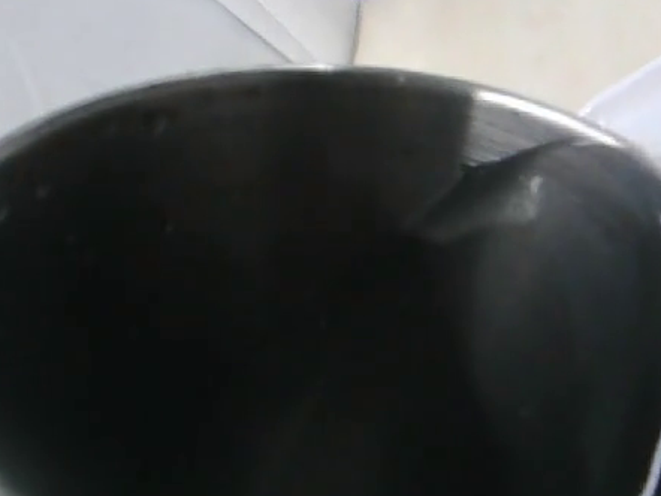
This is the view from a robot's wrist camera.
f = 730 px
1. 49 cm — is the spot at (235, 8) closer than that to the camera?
no
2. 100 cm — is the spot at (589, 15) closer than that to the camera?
yes
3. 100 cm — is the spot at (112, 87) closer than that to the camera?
yes
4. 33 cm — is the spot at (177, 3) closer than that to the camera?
no
